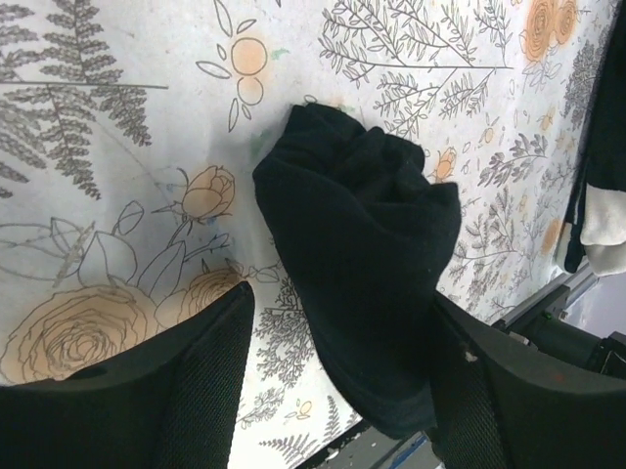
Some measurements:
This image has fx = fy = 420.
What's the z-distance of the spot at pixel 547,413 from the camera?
5.4 centimeters
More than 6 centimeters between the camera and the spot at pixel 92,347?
yes
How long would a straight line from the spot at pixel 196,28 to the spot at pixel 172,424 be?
9.9 centimeters
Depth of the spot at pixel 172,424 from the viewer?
8.0 centimeters
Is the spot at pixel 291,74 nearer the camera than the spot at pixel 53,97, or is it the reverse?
the spot at pixel 53,97
